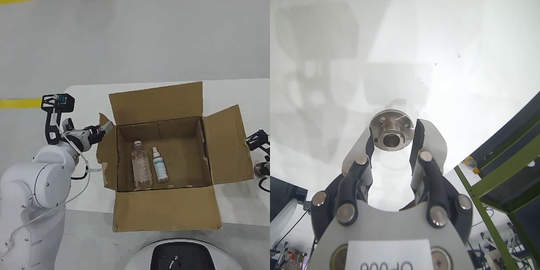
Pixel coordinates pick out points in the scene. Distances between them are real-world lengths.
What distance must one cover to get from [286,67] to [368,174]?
129 mm

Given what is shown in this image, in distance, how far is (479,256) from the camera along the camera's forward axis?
214.2 centimetres

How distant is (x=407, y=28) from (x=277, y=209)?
2.881ft

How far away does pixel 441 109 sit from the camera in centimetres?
14.1

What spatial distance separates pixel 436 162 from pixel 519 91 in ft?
0.453

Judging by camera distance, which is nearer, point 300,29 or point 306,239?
point 300,29

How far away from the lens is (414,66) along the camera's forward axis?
0.114 meters

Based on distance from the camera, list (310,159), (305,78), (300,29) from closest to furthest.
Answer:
1. (300,29)
2. (305,78)
3. (310,159)

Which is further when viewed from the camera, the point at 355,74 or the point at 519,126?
the point at 519,126

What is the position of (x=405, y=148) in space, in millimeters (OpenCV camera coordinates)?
(-1, 18, 167)

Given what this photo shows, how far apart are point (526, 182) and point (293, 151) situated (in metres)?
0.917

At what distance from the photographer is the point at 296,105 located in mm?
122

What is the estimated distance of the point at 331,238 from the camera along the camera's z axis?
0.158 feet

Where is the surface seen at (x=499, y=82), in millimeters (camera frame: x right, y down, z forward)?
(102, -57, 131)

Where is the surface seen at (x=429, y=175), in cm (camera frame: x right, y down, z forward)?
(1.5, 2.5, 7.7)

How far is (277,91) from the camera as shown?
0.112 meters

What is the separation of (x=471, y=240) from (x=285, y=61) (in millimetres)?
3003

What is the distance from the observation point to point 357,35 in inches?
3.77

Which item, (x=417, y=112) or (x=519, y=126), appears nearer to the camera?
(x=417, y=112)

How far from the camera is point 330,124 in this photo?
0.453ft

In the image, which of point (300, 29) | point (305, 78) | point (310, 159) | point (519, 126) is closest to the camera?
point (300, 29)

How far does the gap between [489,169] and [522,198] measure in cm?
26.1

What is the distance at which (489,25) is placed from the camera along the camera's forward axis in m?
0.101
